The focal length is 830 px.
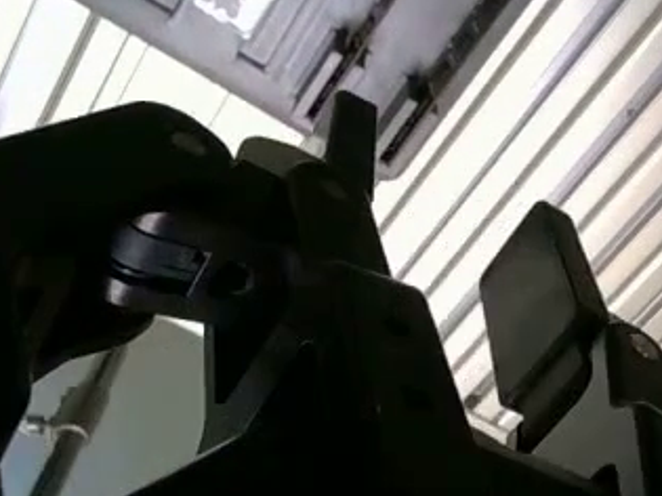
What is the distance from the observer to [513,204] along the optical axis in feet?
1.27

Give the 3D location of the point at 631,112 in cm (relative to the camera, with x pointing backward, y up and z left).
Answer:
(-35.7, 6.0, -13.4)

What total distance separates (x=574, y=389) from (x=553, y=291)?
2.0cm

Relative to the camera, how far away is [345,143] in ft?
0.44

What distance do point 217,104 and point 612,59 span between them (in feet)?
0.57

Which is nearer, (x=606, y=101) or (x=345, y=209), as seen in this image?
(x=345, y=209)

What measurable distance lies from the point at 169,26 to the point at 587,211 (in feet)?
0.67

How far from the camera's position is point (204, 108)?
0.38 meters

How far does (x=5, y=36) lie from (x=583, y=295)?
312mm

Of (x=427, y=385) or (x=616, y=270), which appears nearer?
(x=427, y=385)

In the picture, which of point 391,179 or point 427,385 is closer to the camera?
point 427,385

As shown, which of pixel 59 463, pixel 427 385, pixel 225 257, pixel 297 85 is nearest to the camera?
pixel 427 385

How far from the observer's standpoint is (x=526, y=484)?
0.278 feet

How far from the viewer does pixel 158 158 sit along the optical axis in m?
0.10

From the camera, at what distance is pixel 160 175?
0.10m

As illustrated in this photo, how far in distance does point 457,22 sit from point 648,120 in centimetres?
10.0

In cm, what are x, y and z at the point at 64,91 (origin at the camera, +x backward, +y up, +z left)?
(-37.7, 7.0, 11.7)

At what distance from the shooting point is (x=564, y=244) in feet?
0.47

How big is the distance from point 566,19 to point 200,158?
271mm

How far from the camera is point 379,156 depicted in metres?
0.35

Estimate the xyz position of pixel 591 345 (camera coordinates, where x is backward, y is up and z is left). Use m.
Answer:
(-0.124, -0.015, -0.040)

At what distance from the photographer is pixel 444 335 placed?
431 mm

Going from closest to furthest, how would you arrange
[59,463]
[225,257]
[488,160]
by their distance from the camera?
1. [225,257]
2. [488,160]
3. [59,463]
